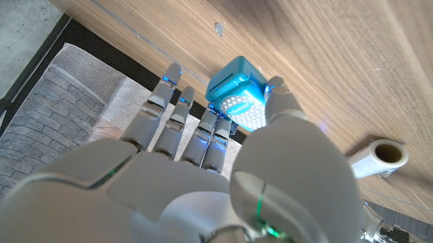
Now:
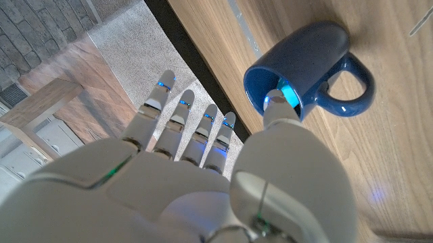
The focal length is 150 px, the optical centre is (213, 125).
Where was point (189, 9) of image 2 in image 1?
[159, 69]
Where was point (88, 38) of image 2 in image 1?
[102, 118]
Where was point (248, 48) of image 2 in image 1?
[205, 86]
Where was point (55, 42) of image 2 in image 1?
[84, 130]
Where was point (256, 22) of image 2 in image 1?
[202, 76]
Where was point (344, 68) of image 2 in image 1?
hidden
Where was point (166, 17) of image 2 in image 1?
[145, 77]
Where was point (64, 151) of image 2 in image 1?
hidden
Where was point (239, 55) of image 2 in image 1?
[202, 89]
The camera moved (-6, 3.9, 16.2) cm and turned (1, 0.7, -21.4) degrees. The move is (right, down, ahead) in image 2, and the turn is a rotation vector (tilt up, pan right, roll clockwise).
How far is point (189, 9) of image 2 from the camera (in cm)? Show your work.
In image 1: (159, 69)
Lens distortion: small, but non-square pixels can throw off triangulation
Estimated depth ≈ 38.8 cm
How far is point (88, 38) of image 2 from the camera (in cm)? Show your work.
In image 1: (102, 118)
Lens distortion: small, but non-square pixels can throw off triangulation
Estimated depth ≈ 36.2 cm
